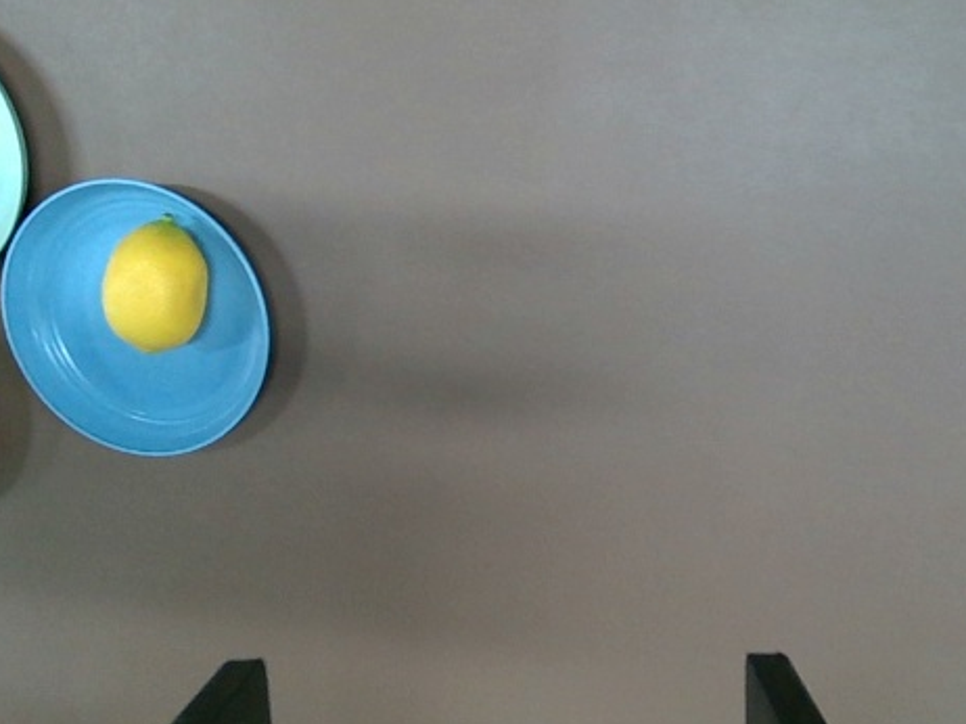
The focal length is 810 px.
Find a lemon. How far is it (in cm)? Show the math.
Position in the image: (153, 283)
Endpoints: (114, 332), (197, 249)
Apparent size = sqrt((197 - 114)**2 + (332 - 249)**2) = 117 px
Physical size ~ 7.6 cm
Depth = focal length * physical size / apparent size = 810 * 7.6 / 117 = 52.6 cm
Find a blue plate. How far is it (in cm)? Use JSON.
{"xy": [164, 398], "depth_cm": 59.1}
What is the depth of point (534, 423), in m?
0.574
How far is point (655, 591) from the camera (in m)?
0.597
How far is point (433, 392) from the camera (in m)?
0.577
